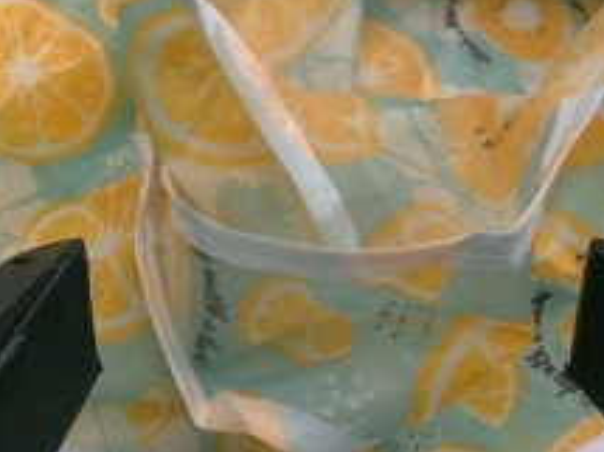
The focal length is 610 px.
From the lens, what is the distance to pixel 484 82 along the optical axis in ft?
0.69

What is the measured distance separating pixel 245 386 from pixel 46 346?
4.5 cm

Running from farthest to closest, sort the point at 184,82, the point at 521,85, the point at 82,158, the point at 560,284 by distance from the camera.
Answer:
the point at 521,85 → the point at 82,158 → the point at 560,284 → the point at 184,82

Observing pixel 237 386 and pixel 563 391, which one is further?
pixel 563 391

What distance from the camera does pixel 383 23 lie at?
0.21m

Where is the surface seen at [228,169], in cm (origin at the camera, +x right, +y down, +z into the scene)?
(-1.3, -1.0, 10.7)

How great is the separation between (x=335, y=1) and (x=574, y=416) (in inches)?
4.75

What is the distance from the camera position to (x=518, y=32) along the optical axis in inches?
8.66

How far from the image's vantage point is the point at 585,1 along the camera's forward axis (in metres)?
0.23

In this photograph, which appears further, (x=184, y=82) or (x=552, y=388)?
(x=552, y=388)

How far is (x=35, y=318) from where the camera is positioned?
75 millimetres

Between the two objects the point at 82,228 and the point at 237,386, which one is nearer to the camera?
the point at 237,386

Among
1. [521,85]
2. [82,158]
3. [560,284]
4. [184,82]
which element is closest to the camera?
[184,82]

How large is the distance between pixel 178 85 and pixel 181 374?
0.05 m

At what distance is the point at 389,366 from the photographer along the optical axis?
0.12 metres

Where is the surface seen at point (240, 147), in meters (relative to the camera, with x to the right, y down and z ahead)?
(-0.011, -0.014, 0.106)

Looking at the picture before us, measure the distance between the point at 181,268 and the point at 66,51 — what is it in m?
0.09

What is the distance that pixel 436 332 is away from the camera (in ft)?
0.39

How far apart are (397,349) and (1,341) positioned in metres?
0.07

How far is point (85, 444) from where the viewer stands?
12.9cm

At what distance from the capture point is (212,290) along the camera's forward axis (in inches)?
4.27

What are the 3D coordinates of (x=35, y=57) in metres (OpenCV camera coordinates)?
(-0.071, -0.045, 0.160)
